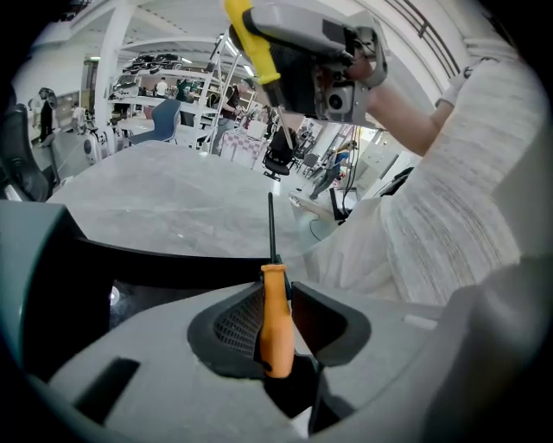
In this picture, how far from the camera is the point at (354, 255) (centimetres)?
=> 21.8
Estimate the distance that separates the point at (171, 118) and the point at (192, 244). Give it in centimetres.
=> 162.8
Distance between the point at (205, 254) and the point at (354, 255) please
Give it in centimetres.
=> 27.1
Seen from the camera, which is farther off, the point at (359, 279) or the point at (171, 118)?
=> point at (171, 118)
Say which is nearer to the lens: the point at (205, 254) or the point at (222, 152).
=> point at (205, 254)
